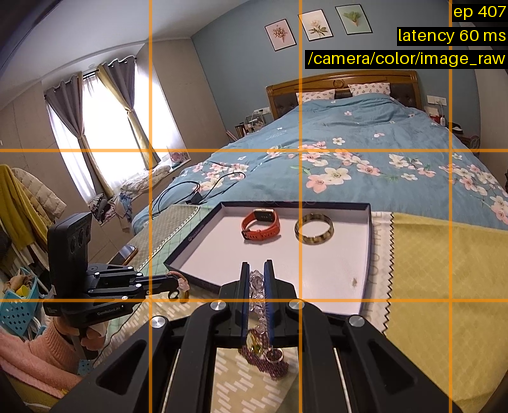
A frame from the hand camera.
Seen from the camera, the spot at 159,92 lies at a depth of 76 inches.
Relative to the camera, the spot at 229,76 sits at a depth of 88 inches.
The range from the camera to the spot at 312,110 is 63 inches.
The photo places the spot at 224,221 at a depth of 16 inches.
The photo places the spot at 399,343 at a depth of 5 inches.
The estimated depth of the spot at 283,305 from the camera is 3 inches.
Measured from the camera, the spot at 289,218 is 14 inches away.
